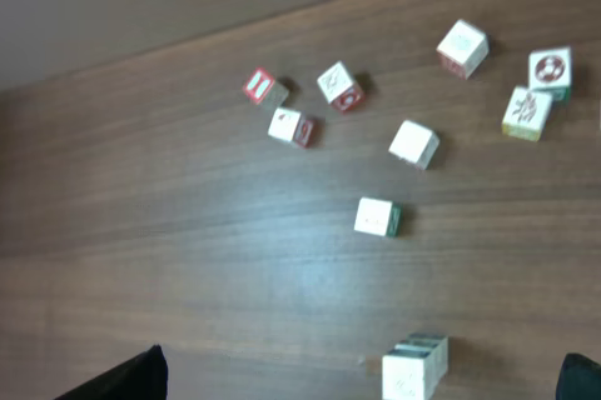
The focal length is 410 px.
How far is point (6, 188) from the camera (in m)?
0.617
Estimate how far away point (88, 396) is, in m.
0.070
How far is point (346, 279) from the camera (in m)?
0.394
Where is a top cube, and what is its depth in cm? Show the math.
Pixel: (463, 44)
Endpoints: (445, 36), (480, 62)
Size in the image = sqrt((480 - 445)**2 + (62 - 36)**2) = 44 px
Real size ~ 3.9 cm
Depth = focal length * real size / size in the image = 410 * 3.9 / 44 = 36.3 cm
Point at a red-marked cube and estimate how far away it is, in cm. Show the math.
Pixel: (267, 93)
Endpoints: (250, 79), (281, 104)
Size in the image = sqrt((281 - 250)**2 + (104 - 79)**2) = 40 px
Real size ~ 4.0 cm
Depth = focal length * real size / size in the image = 410 * 4.0 / 40 = 41.0 cm
